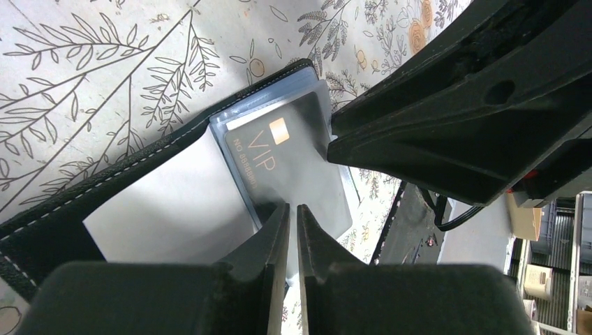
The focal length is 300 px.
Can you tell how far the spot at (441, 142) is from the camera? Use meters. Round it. approx. 0.13 m
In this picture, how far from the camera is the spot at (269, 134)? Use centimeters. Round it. approx. 14 cm
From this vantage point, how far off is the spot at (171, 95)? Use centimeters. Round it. approx. 12 cm
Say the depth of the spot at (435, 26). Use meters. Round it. approx. 0.32 m
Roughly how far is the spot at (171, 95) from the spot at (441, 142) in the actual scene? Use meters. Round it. approx. 0.12 m
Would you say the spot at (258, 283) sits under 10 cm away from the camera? yes
